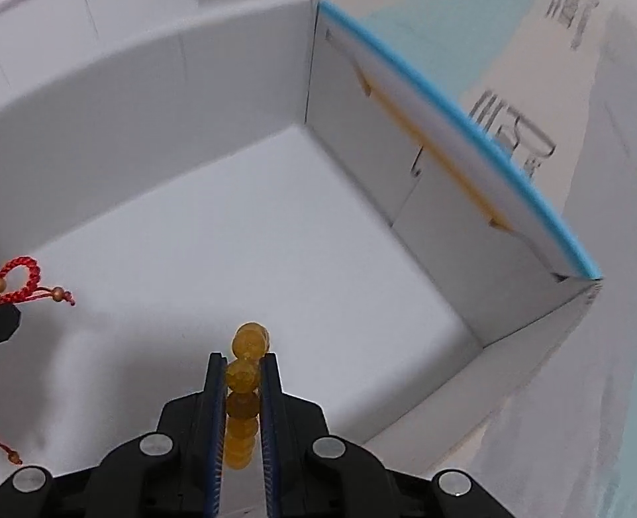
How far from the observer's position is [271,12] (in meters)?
0.22

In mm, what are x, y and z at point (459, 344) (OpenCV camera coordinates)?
(97, 56, 260)

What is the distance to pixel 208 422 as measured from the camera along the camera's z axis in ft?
0.27

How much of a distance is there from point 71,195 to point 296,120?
0.18 m

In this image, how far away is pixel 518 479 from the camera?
0.23m

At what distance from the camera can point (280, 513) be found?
0.06 m

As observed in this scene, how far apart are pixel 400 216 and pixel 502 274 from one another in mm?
85

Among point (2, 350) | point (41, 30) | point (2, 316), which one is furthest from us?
point (41, 30)

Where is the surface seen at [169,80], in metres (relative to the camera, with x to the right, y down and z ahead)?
(-0.085, -0.107, 0.214)

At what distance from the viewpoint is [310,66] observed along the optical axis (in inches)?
10.66

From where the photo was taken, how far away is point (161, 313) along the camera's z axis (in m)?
0.24

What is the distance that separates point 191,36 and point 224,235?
0.436ft

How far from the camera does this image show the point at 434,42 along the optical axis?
0.44 m

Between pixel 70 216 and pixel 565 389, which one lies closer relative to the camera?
pixel 70 216

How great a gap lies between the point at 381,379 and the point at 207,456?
18.6cm

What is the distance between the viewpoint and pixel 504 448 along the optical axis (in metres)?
0.24

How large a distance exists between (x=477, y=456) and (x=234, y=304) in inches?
7.51

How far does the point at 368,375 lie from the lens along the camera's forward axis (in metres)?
0.24

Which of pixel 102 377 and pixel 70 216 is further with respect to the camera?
pixel 70 216

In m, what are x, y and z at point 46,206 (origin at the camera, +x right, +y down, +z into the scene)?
(-0.176, -0.036, 0.222)

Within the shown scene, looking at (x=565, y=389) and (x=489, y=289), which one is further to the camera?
(x=565, y=389)

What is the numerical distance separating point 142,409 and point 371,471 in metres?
0.19

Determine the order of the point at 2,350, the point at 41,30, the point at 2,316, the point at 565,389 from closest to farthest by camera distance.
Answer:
the point at 2,316
the point at 2,350
the point at 565,389
the point at 41,30
